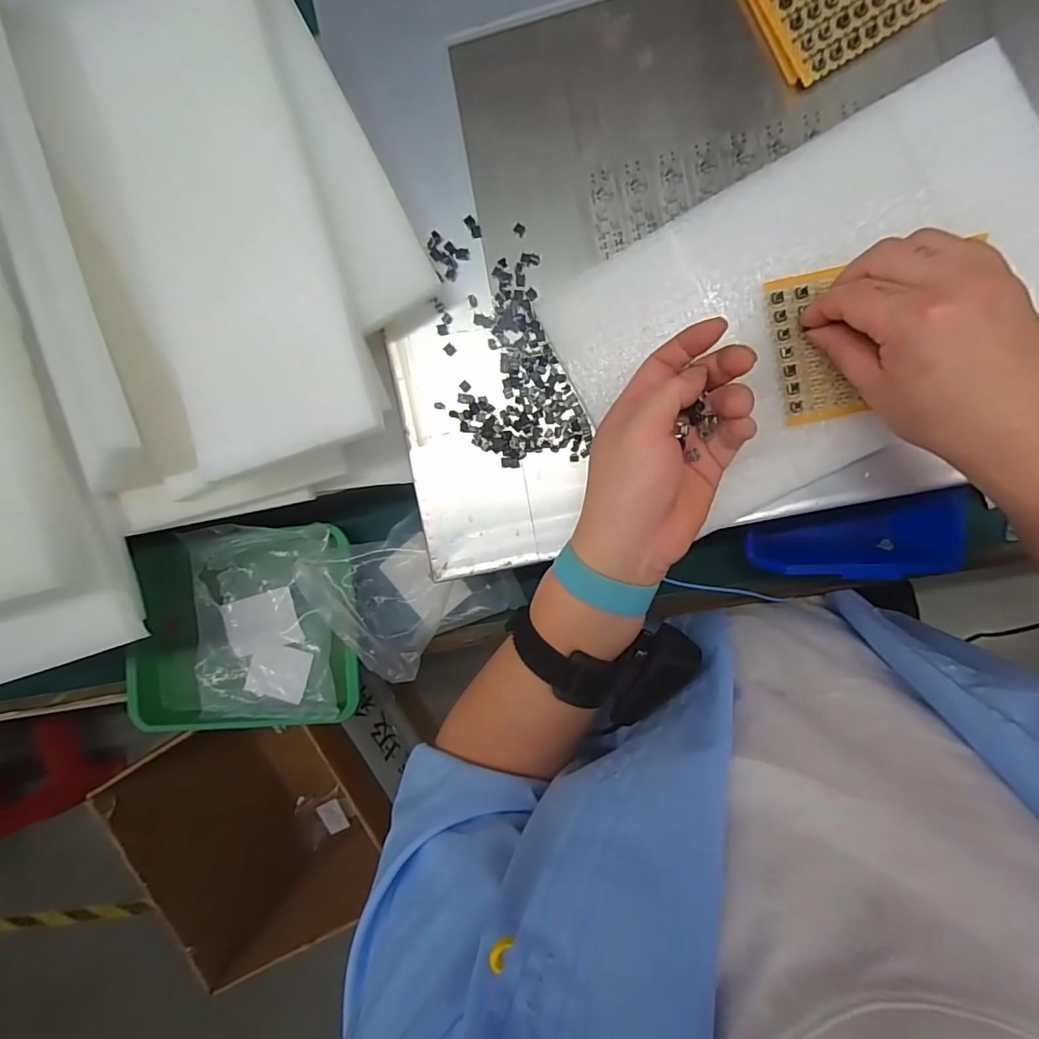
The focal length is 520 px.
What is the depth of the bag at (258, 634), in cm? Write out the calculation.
Opposite edges: (258, 528), (258, 717)
Actual size: about 16.8 cm
Size in pixels = 717 - 528 = 189 px
Depth = focal length * actual size / size in pixels = 520 * 16.8 / 189 = 46.2 cm
